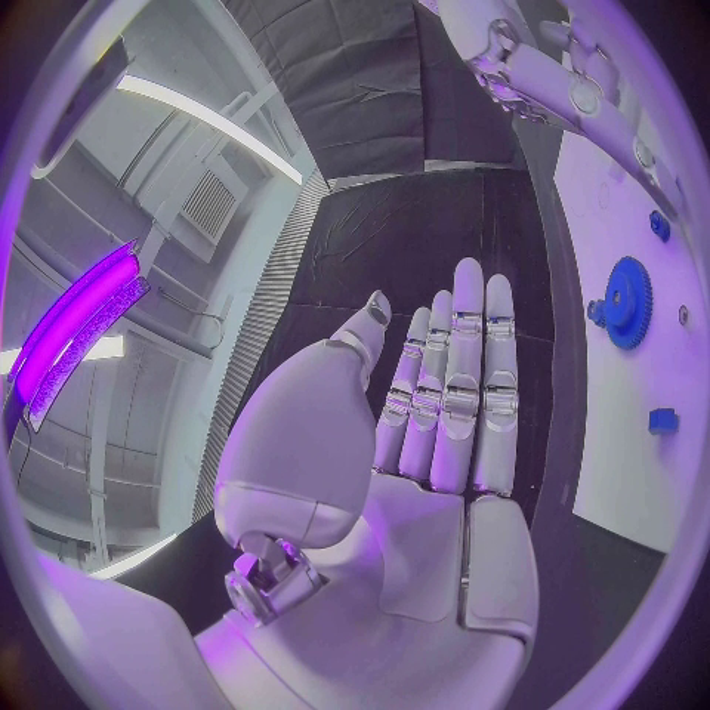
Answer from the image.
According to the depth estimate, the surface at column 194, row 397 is 4.9 ft from the camera.
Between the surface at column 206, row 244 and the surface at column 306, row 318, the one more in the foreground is the surface at column 306, row 318.
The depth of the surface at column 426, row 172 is 3.1 ft.
